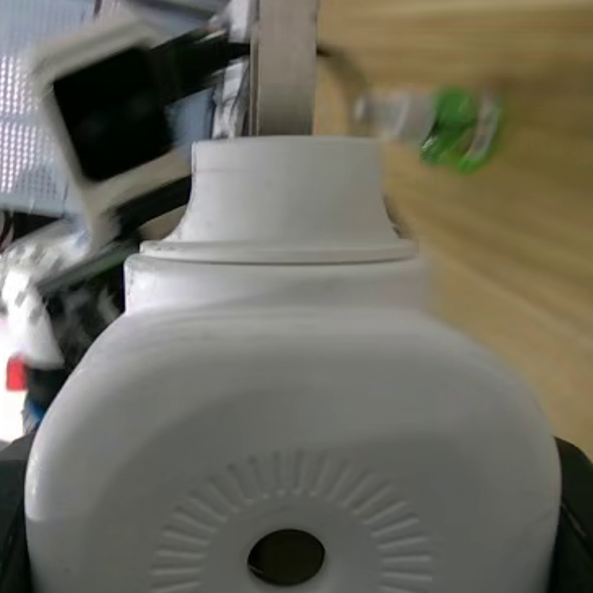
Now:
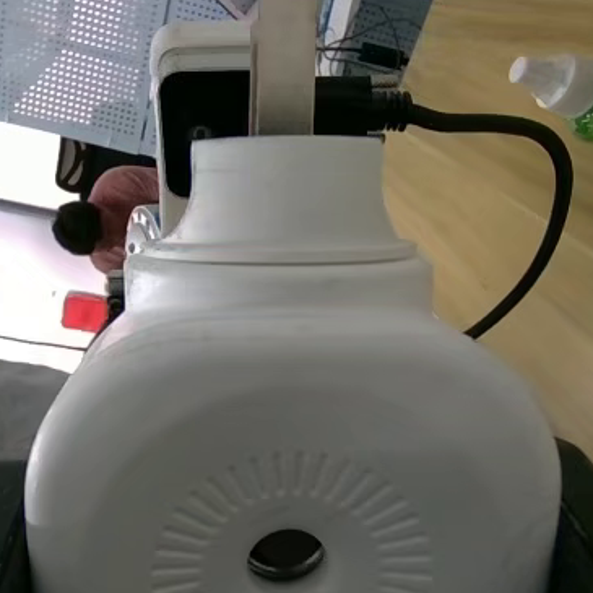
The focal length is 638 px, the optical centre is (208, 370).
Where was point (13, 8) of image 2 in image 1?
out of view
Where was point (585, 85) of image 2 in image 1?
[420, 118]
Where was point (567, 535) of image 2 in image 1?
on the gripper
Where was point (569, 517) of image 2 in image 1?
on the gripper
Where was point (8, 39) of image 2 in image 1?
out of view
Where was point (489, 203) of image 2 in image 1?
hidden
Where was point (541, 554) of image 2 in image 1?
on the gripper
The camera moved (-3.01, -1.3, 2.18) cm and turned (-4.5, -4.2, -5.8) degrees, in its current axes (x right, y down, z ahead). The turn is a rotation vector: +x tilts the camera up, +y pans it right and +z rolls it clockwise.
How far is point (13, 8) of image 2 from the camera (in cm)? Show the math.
In image 1: out of view, so can't triangulate
Depth: about 138.0 cm
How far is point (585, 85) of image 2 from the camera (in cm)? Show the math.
In image 1: (420, 118)
Lens distortion: too large to triangulate
Depth: about 32.0 cm
